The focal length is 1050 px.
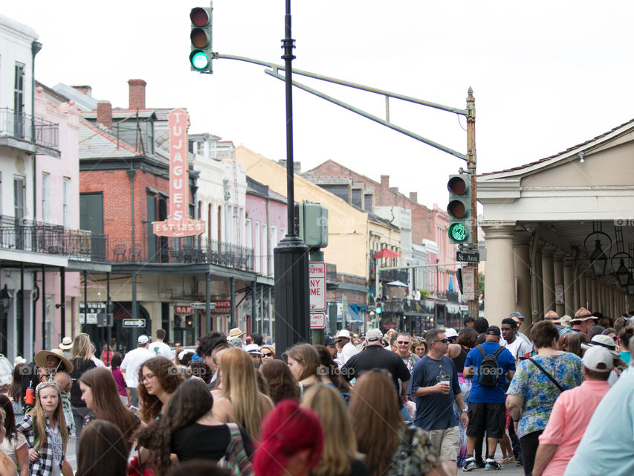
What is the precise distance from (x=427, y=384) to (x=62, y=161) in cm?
2497

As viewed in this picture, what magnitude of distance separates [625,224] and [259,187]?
36239 millimetres

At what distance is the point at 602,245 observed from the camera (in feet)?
93.6

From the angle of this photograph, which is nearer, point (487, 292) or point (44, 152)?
point (487, 292)

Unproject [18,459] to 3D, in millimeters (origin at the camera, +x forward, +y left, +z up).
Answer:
(7516, 2128, -1578)

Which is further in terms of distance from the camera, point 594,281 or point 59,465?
point 594,281

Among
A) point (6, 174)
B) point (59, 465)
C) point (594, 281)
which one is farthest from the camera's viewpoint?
point (594, 281)

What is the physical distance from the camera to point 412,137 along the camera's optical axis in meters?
14.8

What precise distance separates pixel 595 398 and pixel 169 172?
36215mm

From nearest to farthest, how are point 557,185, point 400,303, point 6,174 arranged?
point 557,185 → point 6,174 → point 400,303

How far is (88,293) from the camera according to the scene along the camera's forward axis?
1511 inches

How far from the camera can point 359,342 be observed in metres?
21.3

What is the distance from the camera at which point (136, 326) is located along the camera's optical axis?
30.2 m

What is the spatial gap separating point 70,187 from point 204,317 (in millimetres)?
11334

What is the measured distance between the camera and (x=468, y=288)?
16257 millimetres

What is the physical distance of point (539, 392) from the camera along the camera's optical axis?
8368 millimetres

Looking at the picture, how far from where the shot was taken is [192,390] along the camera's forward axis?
5.92 m

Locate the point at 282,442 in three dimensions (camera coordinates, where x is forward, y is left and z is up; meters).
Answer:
(3.88, 0.13, -0.75)

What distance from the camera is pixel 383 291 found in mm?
73982

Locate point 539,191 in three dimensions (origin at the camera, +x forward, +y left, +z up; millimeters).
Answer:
(18985, -4015, 839)

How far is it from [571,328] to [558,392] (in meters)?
6.88

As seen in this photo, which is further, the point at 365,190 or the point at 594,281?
the point at 365,190

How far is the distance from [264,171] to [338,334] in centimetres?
4533
